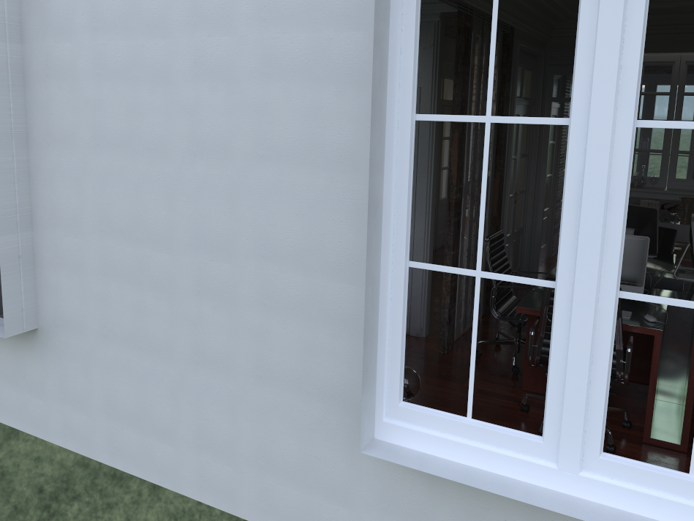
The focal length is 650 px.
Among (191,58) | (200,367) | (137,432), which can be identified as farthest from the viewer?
(137,432)

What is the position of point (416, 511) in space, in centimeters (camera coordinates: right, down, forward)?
(29, 104, 276)

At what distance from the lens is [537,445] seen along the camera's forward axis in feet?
7.64

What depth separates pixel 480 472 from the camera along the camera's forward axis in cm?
241

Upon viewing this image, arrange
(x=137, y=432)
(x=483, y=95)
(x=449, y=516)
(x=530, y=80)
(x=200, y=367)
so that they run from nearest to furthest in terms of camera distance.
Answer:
(x=449, y=516) → (x=200, y=367) → (x=137, y=432) → (x=483, y=95) → (x=530, y=80)

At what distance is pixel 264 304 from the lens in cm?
294

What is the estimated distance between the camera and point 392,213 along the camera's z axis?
241 centimetres

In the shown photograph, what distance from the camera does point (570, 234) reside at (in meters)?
2.13

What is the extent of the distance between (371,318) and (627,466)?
0.99 meters

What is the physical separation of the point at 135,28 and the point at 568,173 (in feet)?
6.93

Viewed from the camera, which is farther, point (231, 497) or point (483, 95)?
point (483, 95)

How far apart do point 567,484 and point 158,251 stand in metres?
2.09

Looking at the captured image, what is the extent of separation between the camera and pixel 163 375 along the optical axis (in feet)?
10.9

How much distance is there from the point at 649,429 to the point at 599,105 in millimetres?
2757

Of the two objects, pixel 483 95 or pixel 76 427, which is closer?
pixel 76 427

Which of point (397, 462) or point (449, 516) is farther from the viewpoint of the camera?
point (449, 516)

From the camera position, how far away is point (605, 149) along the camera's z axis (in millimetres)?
2018

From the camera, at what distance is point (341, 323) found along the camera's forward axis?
277 cm

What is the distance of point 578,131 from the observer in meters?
2.06

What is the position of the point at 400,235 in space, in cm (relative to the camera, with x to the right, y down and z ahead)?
(20, -9, 242)

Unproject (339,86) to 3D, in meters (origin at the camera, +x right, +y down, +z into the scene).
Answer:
(-0.03, -0.70, 2.56)

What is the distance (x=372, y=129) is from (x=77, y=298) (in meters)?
2.14

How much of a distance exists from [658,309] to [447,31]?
4923mm
